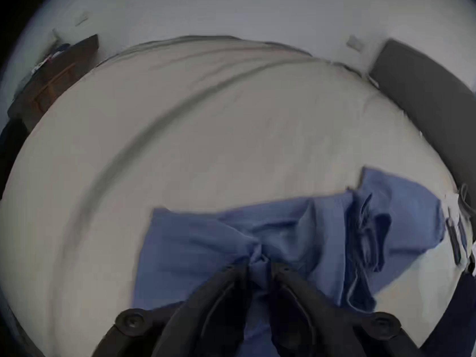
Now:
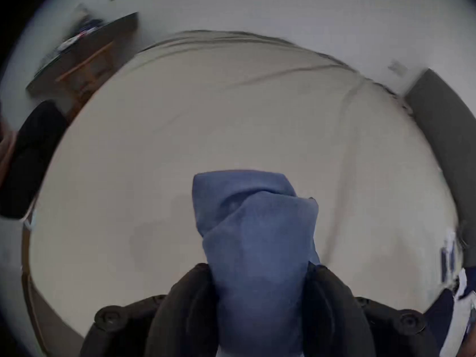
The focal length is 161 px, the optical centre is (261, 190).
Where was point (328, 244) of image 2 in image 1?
[141, 207]
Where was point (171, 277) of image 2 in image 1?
out of view
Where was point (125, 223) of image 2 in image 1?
out of view
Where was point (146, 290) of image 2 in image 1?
out of view
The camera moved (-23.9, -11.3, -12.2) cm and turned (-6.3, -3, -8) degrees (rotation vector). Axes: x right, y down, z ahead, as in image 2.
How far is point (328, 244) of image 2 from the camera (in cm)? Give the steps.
In image 1: (141, 207)
Lens distortion: too large to triangulate
Estimated depth ~ 26.7 cm
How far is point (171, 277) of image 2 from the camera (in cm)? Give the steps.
In image 1: out of view, so can't triangulate
Estimated depth ~ 20.0 cm
